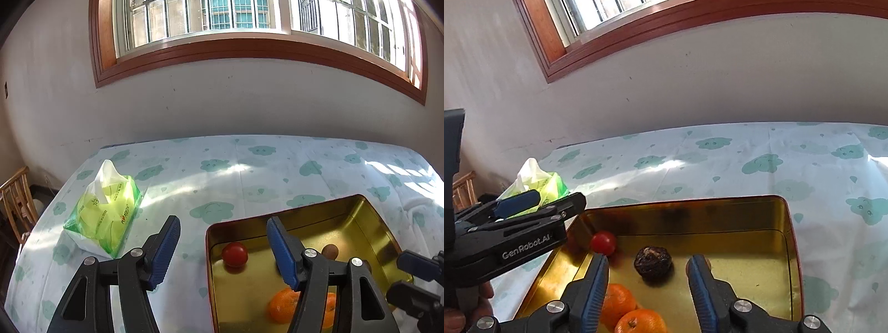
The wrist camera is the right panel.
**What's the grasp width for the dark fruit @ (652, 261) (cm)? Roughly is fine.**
4

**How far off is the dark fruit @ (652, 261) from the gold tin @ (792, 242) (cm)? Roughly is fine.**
13

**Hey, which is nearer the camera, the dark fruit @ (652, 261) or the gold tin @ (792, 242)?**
gold tin

